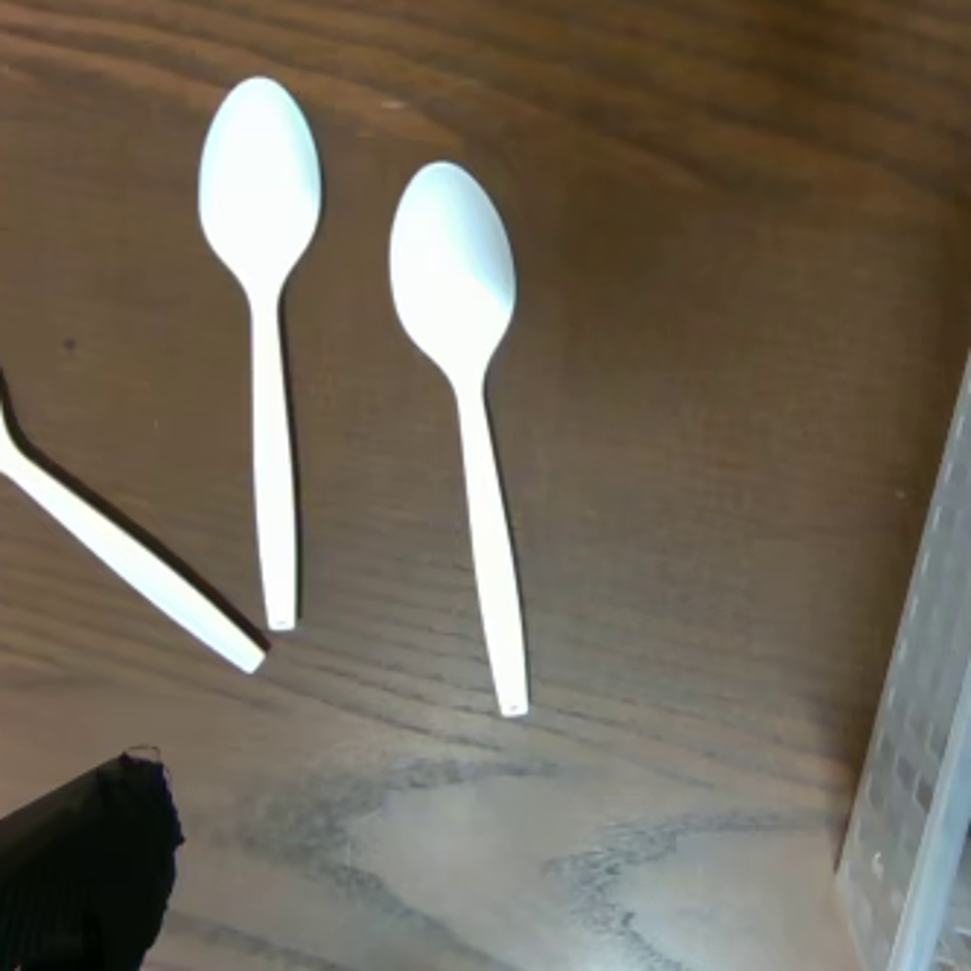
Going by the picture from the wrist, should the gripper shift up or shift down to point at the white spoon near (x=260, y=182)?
Up.
